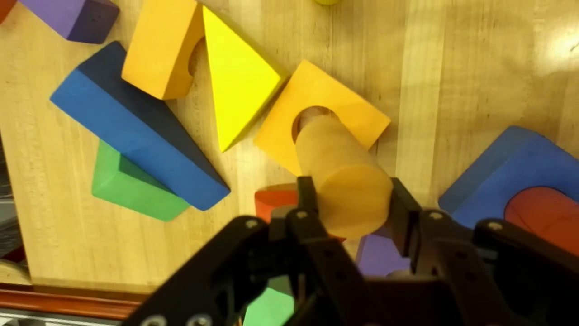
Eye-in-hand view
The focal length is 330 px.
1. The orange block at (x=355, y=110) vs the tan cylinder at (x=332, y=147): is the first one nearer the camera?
No.
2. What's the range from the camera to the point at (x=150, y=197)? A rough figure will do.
285 mm.
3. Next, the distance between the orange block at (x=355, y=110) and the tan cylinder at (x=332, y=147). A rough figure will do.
74 mm.
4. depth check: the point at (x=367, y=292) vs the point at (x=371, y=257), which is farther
The point at (x=371, y=257).
